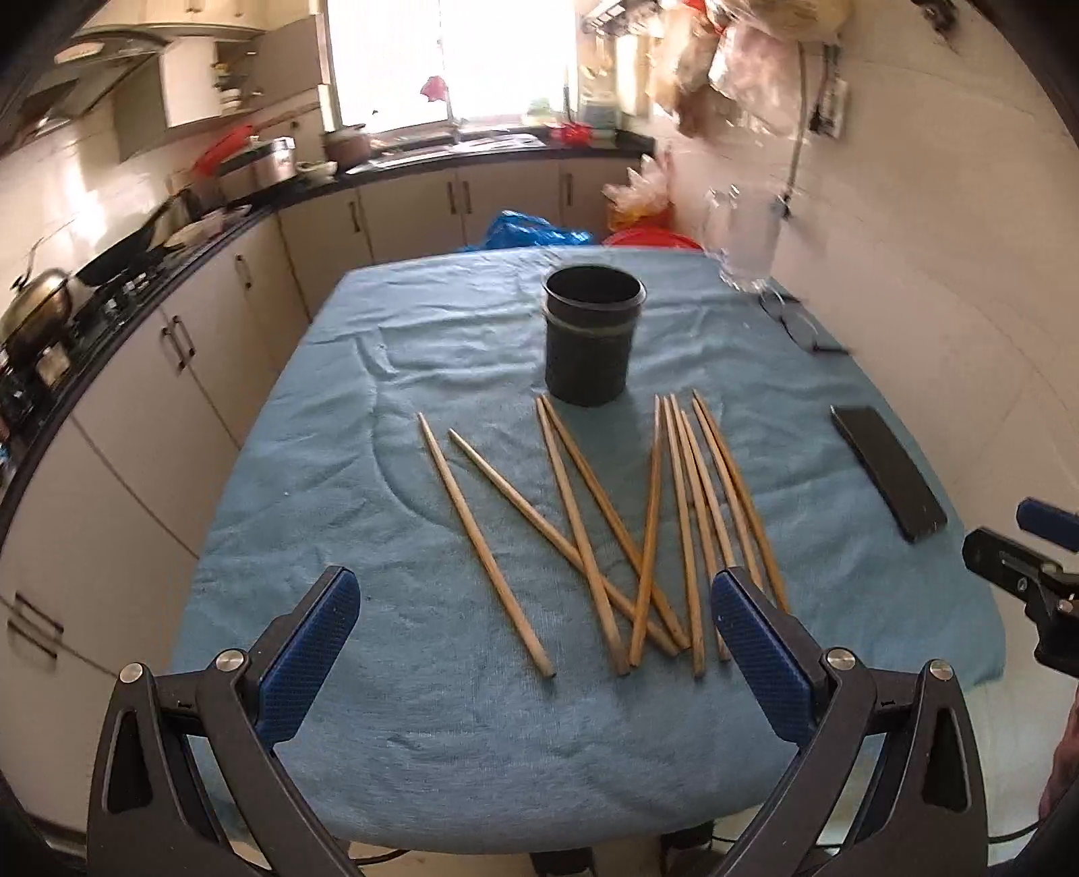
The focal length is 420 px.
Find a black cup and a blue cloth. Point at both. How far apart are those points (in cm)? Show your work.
Black cup: at (582, 291), depth ≈ 34.0 cm
Blue cloth: at (436, 738), depth ≈ 17.9 cm
Gap across the image ≈ 30.7 cm
Depth gap = 34.0 - 17.9 = 16.1 cm
Straight-line distance = √(gap across the image² + depth gap²) = √(30.7² + 16.1²) = 34.7 cm
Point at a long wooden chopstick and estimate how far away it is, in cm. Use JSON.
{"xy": [485, 555], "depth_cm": 25.6}
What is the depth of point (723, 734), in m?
0.17
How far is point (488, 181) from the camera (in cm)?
123.4
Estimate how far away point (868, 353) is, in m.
0.50
